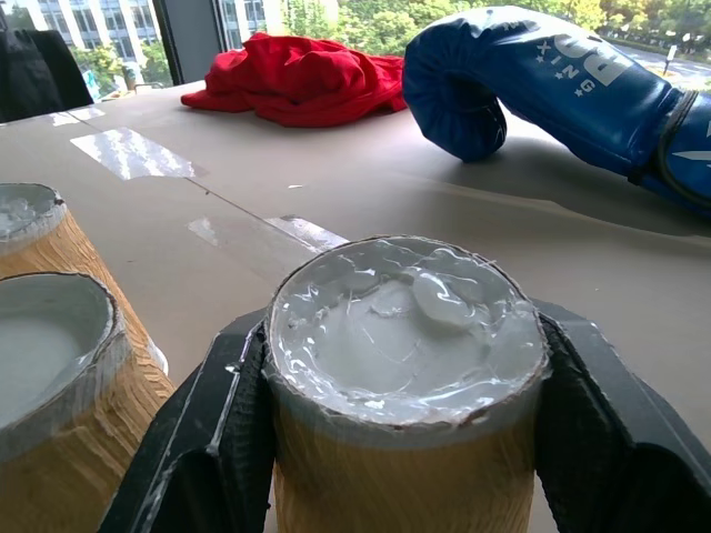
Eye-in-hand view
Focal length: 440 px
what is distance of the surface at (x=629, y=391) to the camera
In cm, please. 6.1 centimeters
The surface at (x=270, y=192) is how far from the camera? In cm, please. 33.5 centimeters
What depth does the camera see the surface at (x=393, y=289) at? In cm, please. 9.0 centimeters
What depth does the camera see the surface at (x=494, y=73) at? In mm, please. 305 millimeters
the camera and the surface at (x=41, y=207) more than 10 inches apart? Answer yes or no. No
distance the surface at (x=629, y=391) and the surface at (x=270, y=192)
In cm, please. 30.2 centimeters
